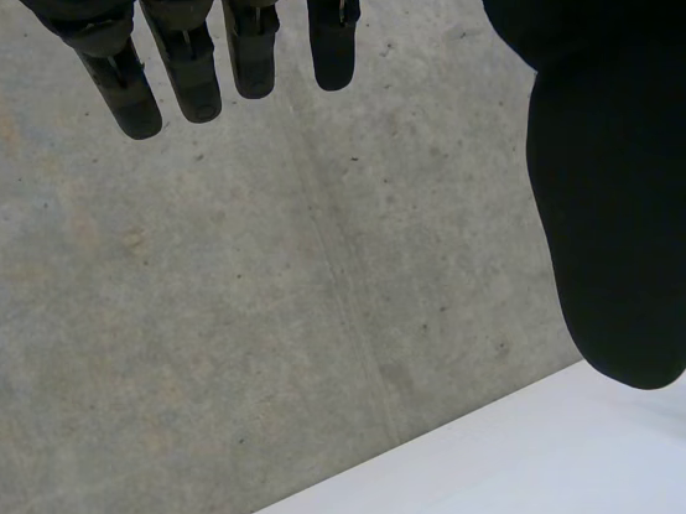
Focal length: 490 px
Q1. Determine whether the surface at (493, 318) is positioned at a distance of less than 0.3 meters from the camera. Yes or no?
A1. no

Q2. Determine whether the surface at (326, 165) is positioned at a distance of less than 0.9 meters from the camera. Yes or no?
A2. yes

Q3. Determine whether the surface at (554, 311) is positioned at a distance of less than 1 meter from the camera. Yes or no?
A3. yes

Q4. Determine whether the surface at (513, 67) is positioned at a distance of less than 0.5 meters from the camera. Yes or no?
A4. no

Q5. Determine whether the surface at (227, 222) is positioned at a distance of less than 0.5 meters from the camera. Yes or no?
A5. no

